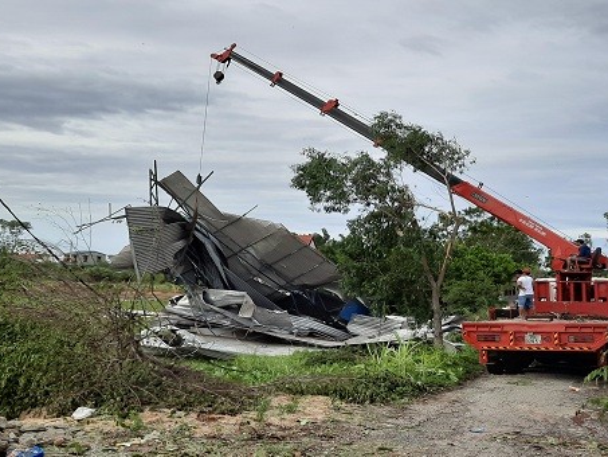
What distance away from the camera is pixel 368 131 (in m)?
19.7

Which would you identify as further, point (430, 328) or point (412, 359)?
point (430, 328)

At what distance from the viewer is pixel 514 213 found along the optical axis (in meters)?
19.7

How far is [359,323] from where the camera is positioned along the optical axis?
23.3 m

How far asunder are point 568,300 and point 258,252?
9234 millimetres

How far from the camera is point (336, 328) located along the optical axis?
22708 mm

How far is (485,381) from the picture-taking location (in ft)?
52.4

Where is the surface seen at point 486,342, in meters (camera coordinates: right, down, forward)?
(3.22, 2.00, 15.83)

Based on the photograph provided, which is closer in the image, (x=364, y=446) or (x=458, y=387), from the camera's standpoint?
(x=364, y=446)

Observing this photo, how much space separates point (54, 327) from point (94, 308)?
0.60m

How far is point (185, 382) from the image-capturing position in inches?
480

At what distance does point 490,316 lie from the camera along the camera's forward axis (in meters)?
17.9

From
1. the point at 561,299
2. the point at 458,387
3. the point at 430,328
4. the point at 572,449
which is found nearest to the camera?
the point at 572,449

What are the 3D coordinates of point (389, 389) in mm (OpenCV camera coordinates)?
(1285, 2400, 13463)

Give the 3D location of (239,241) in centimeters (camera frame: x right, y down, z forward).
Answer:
(-169, 34, 2374)

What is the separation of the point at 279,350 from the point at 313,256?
5190 mm

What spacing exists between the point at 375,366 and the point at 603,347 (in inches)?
155

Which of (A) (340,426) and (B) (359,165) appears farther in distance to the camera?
(B) (359,165)

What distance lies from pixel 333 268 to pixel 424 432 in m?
14.4

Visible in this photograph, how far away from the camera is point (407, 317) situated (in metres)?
20.7

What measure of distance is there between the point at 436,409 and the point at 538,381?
409cm

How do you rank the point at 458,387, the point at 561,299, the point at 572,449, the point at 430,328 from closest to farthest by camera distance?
1. the point at 572,449
2. the point at 458,387
3. the point at 561,299
4. the point at 430,328
